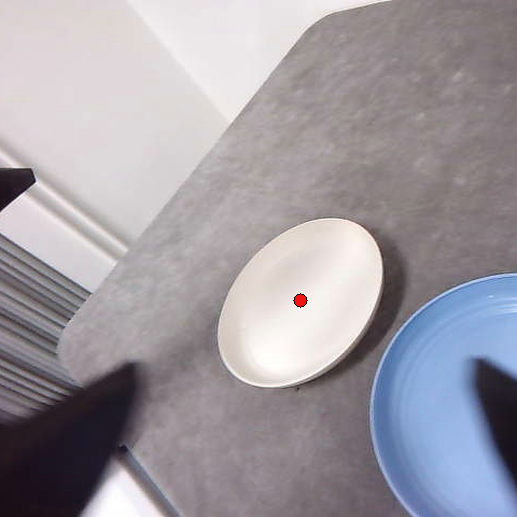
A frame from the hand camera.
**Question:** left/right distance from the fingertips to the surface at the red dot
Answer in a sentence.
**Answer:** That's 0.5 centimetres left.

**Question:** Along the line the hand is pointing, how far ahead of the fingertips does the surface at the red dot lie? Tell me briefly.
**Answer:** Looks like 35.9 centimetres.

